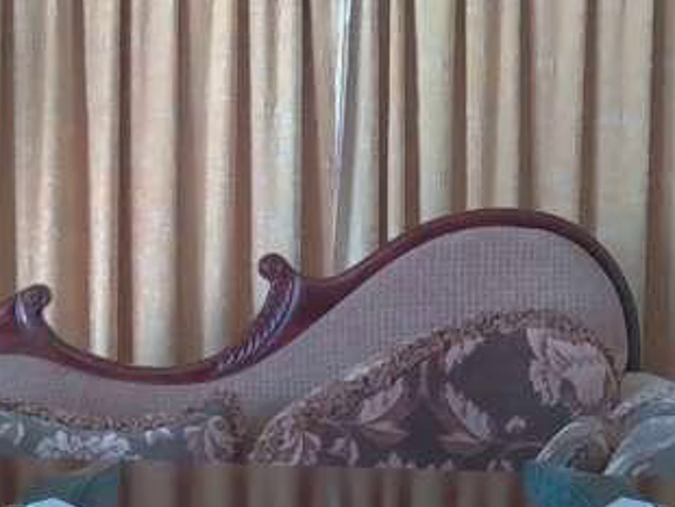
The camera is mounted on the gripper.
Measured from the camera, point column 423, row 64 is 2.49m away.
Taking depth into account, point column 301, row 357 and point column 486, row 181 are 0.90m apart.
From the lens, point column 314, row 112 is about 2.46m away.
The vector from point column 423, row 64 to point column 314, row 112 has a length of 0.34m.
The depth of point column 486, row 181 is 2.51m.
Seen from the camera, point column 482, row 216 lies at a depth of 1.95m.
